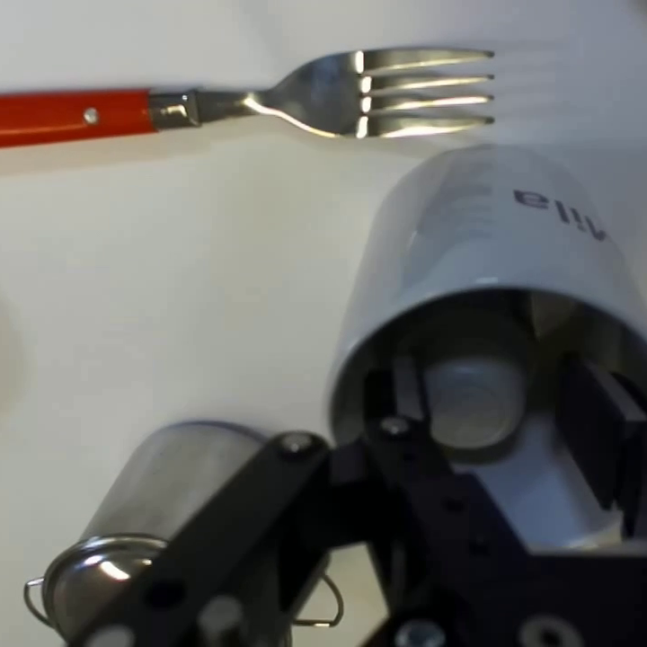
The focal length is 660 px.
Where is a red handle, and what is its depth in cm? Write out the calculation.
Pixel: (47, 118)
Edges: (32, 93), (36, 144)
Apparent size = sqrt((36 - 32)**2 + (144 - 93)**2) = 51 px
True size ~ 1.6 cm
Distance = focal length * true size / apparent size = 660 * 1.6 / 51 = 20.7 cm
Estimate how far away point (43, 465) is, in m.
0.314
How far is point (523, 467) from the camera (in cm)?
18.9
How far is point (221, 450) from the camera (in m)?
0.271
